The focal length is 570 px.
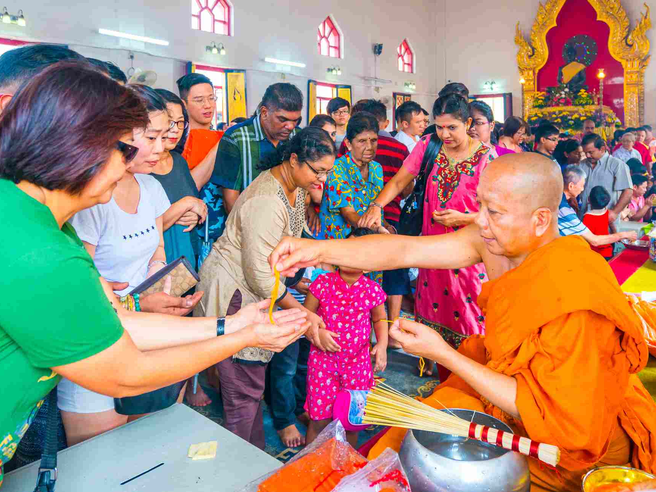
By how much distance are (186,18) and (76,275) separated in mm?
11398

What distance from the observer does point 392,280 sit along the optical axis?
387 centimetres

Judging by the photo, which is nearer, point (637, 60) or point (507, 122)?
point (507, 122)

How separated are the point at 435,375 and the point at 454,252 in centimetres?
191

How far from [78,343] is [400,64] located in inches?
670

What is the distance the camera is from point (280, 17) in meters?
13.1

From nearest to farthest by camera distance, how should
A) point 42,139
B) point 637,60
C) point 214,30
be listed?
point 42,139, point 214,30, point 637,60

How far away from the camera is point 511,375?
144 cm

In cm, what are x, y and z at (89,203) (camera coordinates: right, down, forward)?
(-49, -9, 117)

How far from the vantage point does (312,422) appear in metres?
2.65

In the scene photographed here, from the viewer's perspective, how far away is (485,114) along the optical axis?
145 inches

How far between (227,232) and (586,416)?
65.3 inches

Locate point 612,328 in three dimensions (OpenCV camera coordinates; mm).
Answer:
(701, 202, 1380)

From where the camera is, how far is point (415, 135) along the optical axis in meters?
4.87

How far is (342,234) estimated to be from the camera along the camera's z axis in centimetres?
348

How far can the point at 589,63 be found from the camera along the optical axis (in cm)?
1555

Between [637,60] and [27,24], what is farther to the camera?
[637,60]

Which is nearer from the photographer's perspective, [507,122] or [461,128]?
[461,128]

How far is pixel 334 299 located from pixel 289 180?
599 millimetres

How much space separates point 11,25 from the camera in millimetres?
8693

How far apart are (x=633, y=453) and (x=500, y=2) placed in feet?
58.0

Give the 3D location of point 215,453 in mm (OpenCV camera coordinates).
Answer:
(-273, 504, 1381)

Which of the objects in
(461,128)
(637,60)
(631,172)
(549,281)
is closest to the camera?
(549,281)
